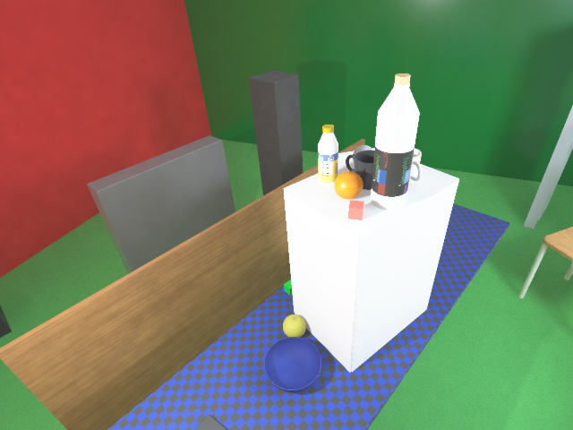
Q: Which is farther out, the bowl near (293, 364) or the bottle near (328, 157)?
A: The bowl is the farther one.
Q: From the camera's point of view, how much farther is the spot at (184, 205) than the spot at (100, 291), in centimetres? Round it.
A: 101 cm, approximately.
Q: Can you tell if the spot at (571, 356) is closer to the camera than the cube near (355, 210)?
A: no
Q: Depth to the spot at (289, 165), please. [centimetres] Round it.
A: Maybe 228 cm.
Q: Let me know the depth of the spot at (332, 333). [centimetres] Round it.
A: It's about 108 cm away.
